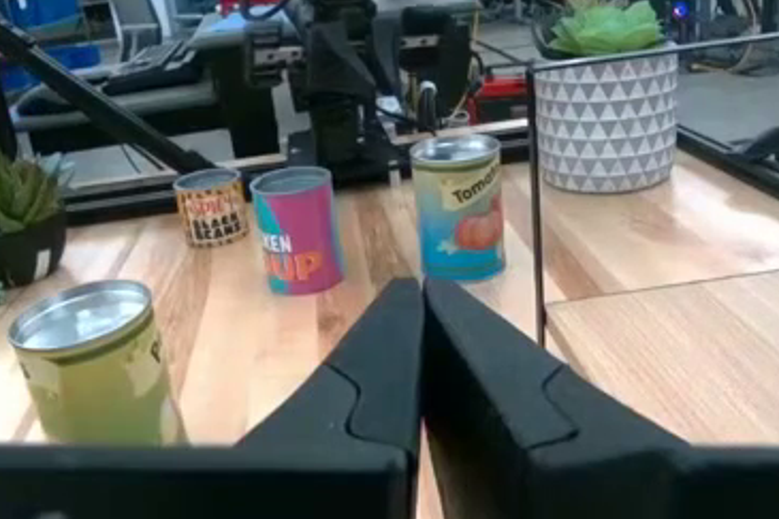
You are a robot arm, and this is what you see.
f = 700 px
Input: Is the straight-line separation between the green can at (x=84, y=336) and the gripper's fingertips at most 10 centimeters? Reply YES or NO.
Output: NO
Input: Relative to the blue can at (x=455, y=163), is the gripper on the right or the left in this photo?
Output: Left
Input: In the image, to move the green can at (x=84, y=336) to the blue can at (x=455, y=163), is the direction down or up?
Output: Up
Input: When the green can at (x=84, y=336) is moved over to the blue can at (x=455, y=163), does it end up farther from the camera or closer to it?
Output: Farther
